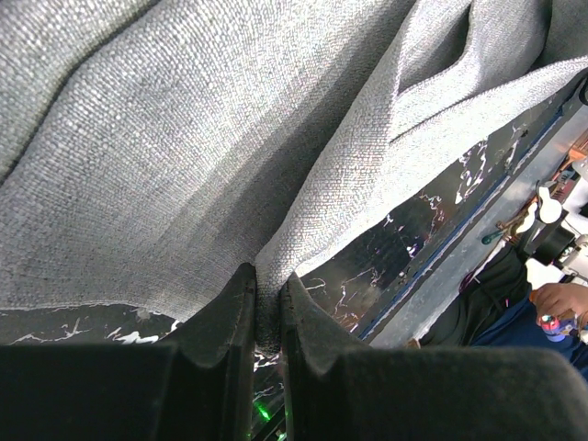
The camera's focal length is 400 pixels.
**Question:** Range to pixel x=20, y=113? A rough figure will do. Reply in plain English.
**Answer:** About 71 mm from the camera.

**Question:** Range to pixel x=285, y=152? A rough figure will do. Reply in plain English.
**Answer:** About 146 mm from the camera.

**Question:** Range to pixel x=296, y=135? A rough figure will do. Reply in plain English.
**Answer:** About 144 mm from the camera.

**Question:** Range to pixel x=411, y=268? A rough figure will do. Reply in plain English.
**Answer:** About 415 mm from the camera.

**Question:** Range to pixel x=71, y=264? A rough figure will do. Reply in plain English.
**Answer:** About 99 mm from the camera.

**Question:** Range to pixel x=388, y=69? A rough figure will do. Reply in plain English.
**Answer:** About 136 mm from the camera.

